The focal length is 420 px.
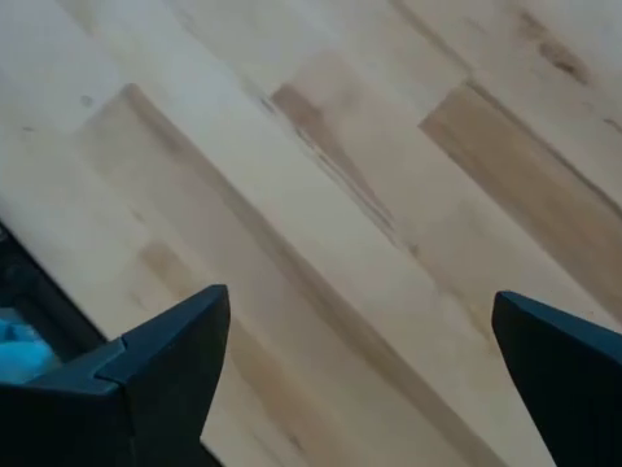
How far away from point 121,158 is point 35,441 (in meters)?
0.19

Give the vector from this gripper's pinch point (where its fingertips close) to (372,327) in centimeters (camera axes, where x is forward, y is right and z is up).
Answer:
(9.5, 1.4, -2.7)

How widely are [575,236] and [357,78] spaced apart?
0.14 metres

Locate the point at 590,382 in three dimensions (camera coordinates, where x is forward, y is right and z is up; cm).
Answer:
(7.2, 4.9, -2.6)

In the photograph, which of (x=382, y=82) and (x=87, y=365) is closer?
(x=87, y=365)

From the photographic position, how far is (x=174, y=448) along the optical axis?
7.9 cm

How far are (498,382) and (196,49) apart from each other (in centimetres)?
22.6

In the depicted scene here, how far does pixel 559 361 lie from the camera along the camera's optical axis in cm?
8.0

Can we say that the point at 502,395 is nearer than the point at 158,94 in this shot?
Yes

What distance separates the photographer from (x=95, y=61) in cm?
22.4

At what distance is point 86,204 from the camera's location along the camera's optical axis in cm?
21.6

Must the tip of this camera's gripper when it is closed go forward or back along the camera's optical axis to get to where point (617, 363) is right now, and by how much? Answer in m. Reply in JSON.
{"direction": "back", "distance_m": 0.043}

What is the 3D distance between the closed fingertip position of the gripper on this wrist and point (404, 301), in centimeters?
10.2

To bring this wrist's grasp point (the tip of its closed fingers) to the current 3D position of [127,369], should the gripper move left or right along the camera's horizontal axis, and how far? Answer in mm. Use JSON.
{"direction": "left", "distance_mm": 44}

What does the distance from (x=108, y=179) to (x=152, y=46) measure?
74mm

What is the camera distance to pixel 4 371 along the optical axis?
0.680 feet

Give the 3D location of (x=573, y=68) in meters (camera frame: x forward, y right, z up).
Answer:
(0.214, 0.138, 0.087)

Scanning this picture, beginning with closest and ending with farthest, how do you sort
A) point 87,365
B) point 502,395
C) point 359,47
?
point 87,365, point 502,395, point 359,47

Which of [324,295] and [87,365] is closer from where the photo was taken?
[87,365]

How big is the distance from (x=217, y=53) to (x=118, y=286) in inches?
5.05

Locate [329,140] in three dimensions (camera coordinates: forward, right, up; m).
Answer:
(0.215, 0.010, 0.047)

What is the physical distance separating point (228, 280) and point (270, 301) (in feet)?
0.07

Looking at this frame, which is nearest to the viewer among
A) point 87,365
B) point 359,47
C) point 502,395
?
point 87,365

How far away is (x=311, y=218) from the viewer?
21.1cm

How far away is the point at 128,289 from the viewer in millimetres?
210

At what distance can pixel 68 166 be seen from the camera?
0.716 ft

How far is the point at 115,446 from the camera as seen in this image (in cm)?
6.1
